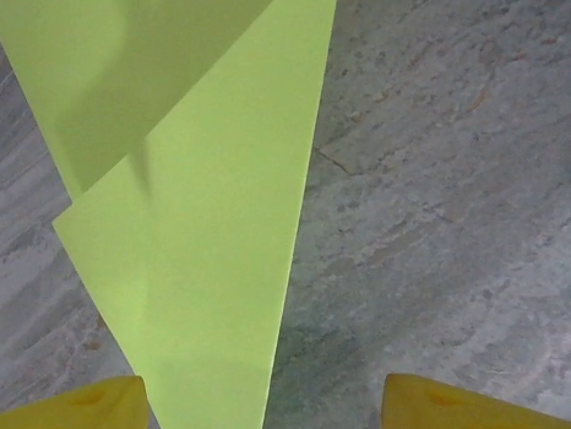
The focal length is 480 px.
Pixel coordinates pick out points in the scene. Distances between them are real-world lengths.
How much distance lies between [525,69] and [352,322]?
6.9 cm

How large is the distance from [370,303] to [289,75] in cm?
5.8

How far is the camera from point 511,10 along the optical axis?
11.0 cm

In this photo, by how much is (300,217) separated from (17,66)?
90mm

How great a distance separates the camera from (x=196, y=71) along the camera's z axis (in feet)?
0.400

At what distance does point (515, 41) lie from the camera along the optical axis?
0.360ft

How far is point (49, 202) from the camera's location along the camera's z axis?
0.129 m

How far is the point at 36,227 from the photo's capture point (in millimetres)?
130

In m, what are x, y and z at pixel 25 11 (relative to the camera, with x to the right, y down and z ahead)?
(-0.072, -0.056, 0.128)

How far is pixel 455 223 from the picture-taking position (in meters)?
0.113

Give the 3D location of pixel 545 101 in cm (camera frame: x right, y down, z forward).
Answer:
(5.7, -2.5, 10.9)

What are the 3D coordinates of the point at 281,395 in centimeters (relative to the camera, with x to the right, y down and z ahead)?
(-0.1, 4.5, 12.0)

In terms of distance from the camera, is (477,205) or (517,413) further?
(477,205)

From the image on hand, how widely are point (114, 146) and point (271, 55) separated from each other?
0.048 meters

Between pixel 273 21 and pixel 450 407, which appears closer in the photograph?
pixel 450 407

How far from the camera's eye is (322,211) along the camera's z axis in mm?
117

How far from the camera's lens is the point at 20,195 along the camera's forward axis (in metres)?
0.130

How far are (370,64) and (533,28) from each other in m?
0.036

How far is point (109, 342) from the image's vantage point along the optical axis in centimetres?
12.7

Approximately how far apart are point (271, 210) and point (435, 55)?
2.06 inches
